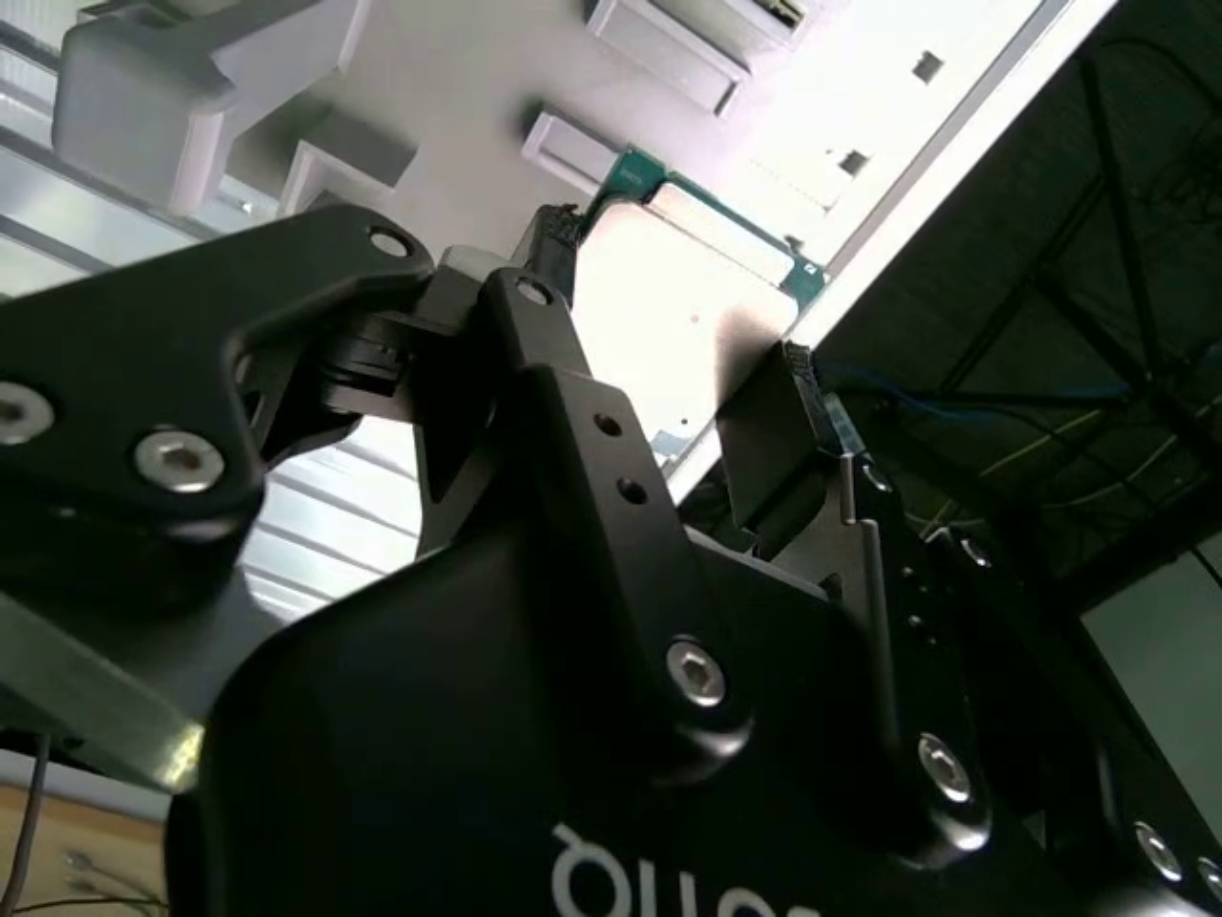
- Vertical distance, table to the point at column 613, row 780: 26.2 cm.
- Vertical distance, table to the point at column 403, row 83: 0.0 cm.
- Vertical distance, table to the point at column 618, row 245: 16.2 cm.
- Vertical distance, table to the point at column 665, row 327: 16.3 cm.
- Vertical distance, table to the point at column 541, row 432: 22.4 cm.
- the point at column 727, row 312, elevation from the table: 16.3 cm.
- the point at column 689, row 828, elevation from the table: 26.5 cm.
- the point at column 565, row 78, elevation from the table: 0.0 cm.
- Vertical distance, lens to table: 29.2 cm.
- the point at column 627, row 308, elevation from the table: 16.3 cm.
